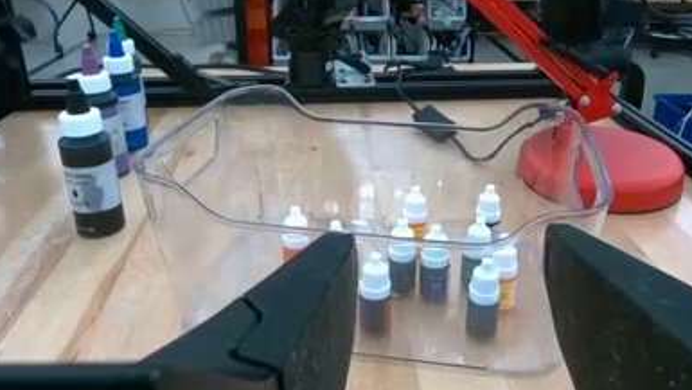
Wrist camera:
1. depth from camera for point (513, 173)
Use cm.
39.8
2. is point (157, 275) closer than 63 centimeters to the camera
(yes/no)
yes
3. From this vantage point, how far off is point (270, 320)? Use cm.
6.9
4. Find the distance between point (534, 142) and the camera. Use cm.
38.1
